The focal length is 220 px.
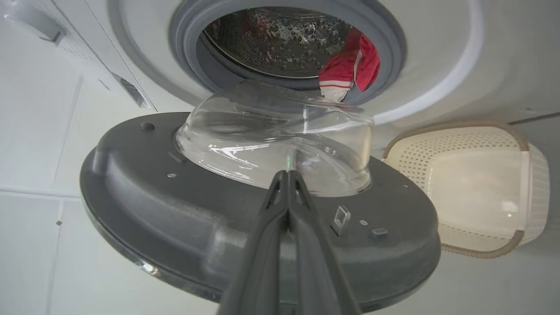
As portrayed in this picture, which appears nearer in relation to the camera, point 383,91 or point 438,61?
point 438,61

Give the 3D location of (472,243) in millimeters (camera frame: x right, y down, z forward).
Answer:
(402, 147, 444)

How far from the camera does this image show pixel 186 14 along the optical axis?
24.5cm

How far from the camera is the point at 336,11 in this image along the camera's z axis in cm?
21.3

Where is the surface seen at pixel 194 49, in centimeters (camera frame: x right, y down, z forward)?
(-12.3, -17.9, 31.3)

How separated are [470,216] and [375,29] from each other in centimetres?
46.4

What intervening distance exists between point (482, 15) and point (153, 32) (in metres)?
0.36

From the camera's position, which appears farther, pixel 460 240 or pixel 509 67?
pixel 460 240

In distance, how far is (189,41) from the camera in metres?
0.29

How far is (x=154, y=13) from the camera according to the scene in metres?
0.25

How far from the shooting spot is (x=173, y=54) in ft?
1.04

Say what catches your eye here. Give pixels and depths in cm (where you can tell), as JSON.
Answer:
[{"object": "red clothes", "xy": [350, 70], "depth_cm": 39.9}, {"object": "drum", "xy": [271, 40]}, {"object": "glass bowl", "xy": [280, 140]}]

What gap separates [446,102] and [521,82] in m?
0.08

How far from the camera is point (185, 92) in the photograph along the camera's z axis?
42.3 centimetres

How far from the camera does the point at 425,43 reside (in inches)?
9.30

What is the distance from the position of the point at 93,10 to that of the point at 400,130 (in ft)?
1.70

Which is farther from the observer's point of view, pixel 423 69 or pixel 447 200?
pixel 447 200

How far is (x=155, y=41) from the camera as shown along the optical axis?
0.968 feet
